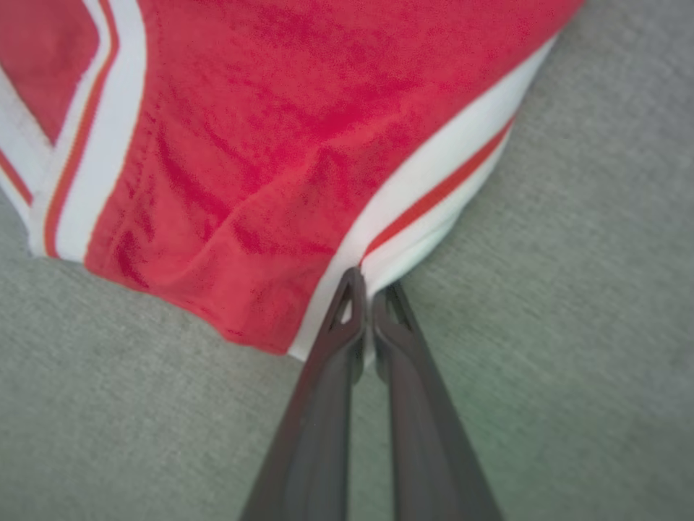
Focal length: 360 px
Along the camera's viewing axis, the surface at (588, 153) is 9.1 cm out.
The depth at the surface at (42, 41) is 9.9 cm.
In this image, the depth of the surface at (40, 476) is roughly 11.5 cm.
Measured in 3D, the distance from the surface at (690, 465) to the surface at (588, 153) is 9.6 cm.
